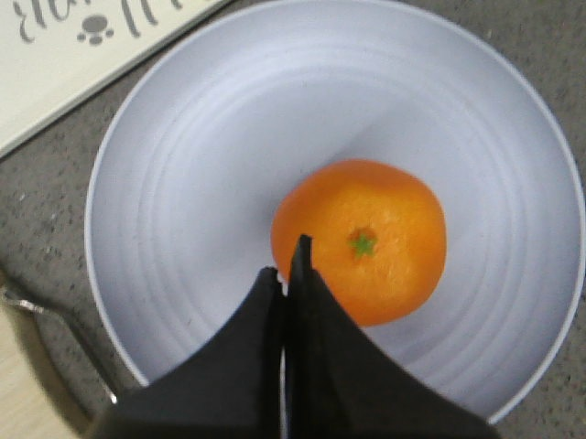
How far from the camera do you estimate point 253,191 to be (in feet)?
0.783

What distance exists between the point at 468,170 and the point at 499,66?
0.052 meters

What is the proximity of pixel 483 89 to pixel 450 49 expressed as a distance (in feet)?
0.083

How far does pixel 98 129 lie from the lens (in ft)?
0.821

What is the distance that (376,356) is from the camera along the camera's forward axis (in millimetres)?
79

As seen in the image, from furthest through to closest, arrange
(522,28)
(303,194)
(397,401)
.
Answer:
1. (522,28)
2. (303,194)
3. (397,401)

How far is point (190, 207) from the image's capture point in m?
0.235

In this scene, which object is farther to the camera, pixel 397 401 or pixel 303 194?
pixel 303 194

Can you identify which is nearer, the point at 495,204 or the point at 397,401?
the point at 397,401

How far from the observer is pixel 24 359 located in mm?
215

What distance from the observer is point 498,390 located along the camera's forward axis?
19.7 centimetres

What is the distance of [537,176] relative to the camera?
21.6 centimetres

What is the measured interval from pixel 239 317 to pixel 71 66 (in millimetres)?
220

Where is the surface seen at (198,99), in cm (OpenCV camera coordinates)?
(-5.0, -5.3, 23.7)

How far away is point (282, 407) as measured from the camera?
10.5 cm

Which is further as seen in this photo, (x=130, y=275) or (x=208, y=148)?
(x=208, y=148)

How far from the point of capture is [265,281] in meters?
0.114

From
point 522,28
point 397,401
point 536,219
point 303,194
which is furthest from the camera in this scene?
point 522,28

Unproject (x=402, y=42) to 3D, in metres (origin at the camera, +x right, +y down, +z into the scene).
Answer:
(0.056, -0.080, 0.232)

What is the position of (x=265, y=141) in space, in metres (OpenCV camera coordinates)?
(-0.015, -0.031, 0.241)

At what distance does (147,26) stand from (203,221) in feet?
0.384

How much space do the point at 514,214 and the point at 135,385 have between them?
0.206m

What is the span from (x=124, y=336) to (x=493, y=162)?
195mm
